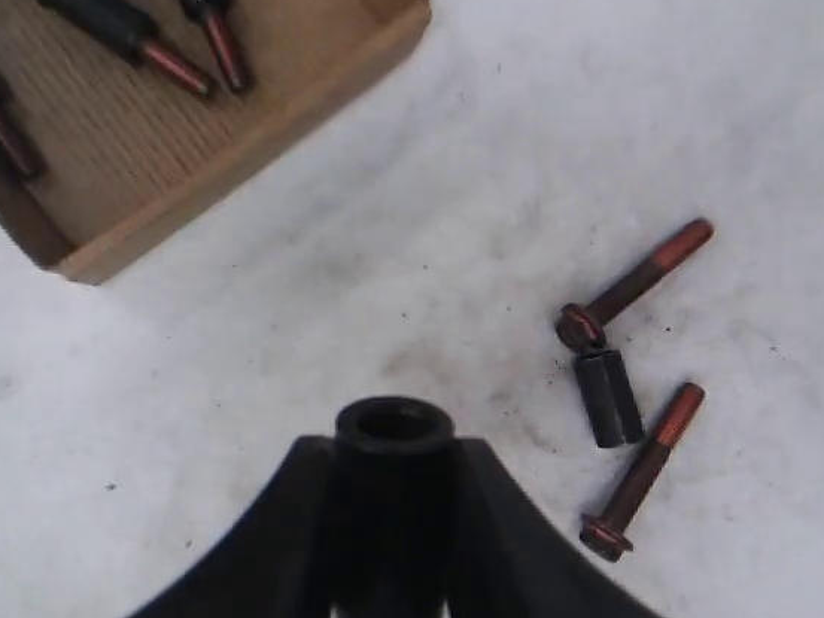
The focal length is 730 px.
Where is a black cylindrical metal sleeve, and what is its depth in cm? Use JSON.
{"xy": [394, 483], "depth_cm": 10.2}
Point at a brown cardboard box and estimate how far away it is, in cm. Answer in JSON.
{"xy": [142, 155], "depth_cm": 27.1}
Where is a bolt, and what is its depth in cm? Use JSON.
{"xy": [602, 532], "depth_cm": 26.0}
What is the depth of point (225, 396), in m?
0.268
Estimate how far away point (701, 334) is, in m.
0.285
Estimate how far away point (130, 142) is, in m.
0.271
